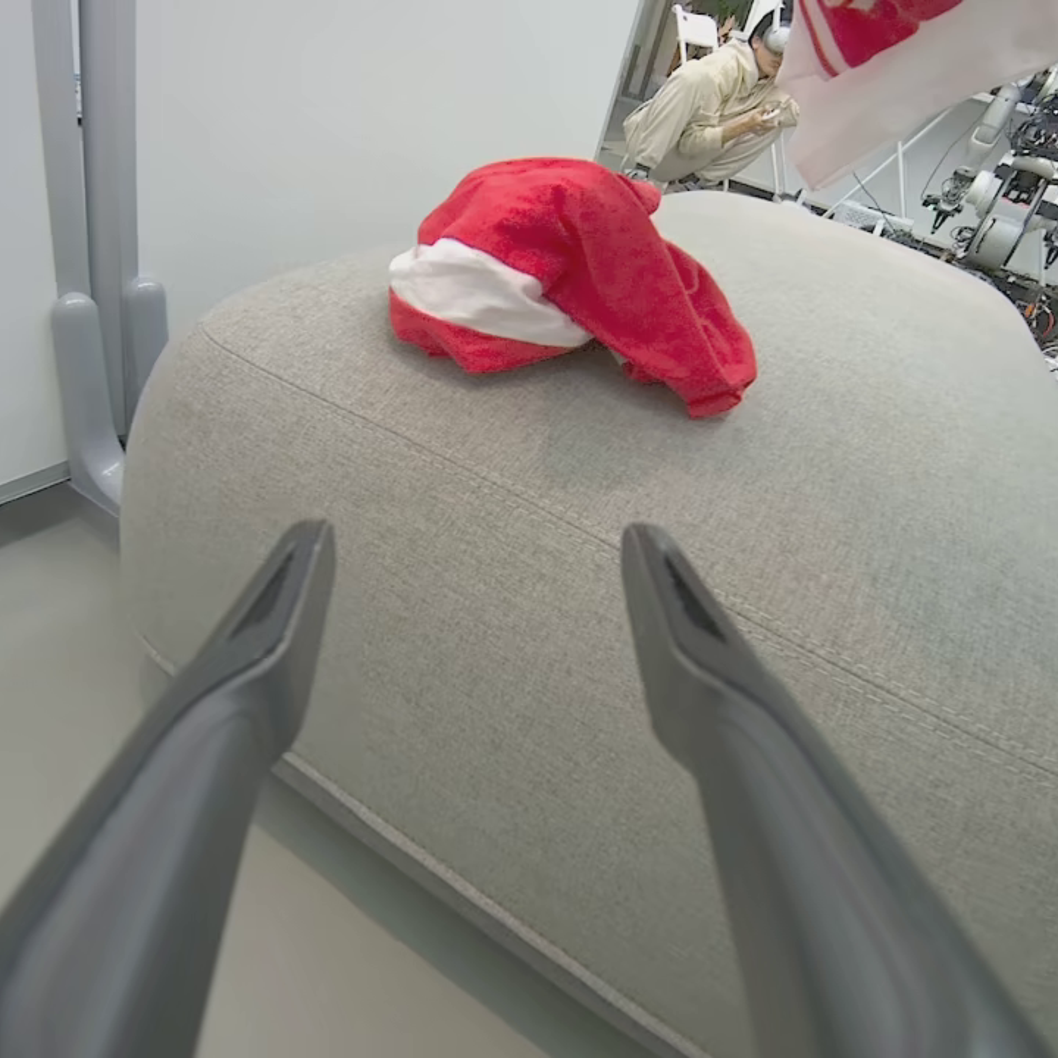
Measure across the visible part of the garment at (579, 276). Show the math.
Real size ≈ 15.7 cm
Opposite edges: (420, 244), (729, 307)
Size in the image = sqrt((729 - 420)^2 + (307 - 244)^2) = 315 px
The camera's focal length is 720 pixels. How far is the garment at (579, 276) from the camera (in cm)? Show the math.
Distance = focal length * real size / size in the image = 720 * 15.7 / 315 = 35.9 cm
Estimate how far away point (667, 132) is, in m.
2.515
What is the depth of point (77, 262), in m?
0.614
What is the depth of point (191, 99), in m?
0.624
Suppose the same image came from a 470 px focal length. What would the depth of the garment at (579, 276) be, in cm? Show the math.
Distance = focal length * real size / size in the image = 470 * 15.7 / 315 = 23.4 cm
